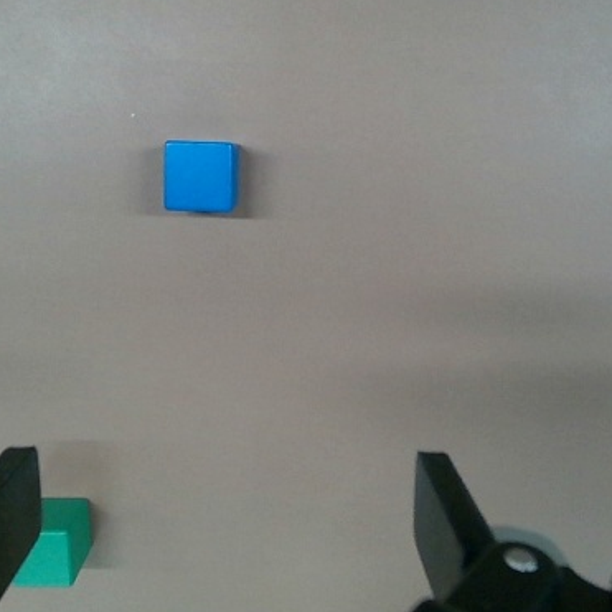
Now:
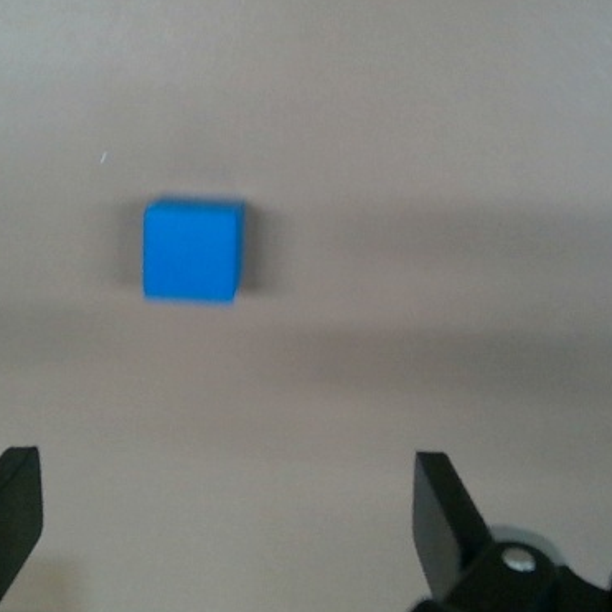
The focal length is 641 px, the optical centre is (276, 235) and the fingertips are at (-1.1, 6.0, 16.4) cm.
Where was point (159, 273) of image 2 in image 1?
[177, 186]
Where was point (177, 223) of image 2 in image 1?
[191, 149]
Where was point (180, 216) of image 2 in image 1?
[193, 144]
